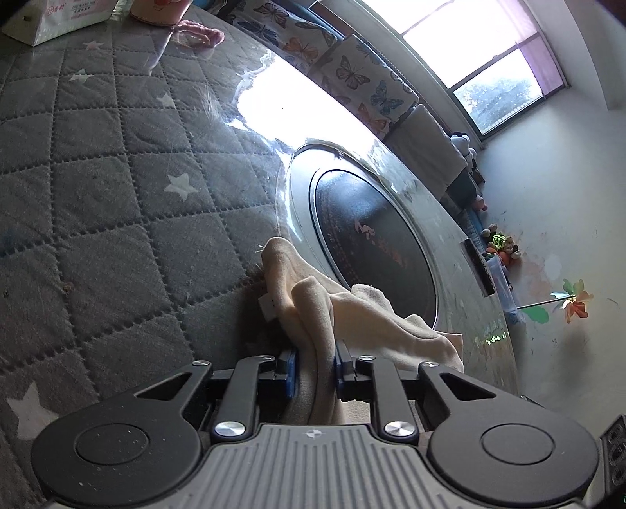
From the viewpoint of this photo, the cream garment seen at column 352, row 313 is 183 millimeters away.
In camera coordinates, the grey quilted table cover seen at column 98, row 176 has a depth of 129 millimeters.
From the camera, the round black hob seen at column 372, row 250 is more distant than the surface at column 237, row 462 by 268 millimeters.
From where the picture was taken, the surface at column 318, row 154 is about 335 millimeters away.
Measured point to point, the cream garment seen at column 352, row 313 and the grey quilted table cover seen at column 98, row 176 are 181 millimeters apart.
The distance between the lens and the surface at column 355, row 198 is 350 millimeters.
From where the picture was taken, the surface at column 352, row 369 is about 109 millimeters away.
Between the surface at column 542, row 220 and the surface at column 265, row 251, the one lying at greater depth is the surface at column 542, row 220.
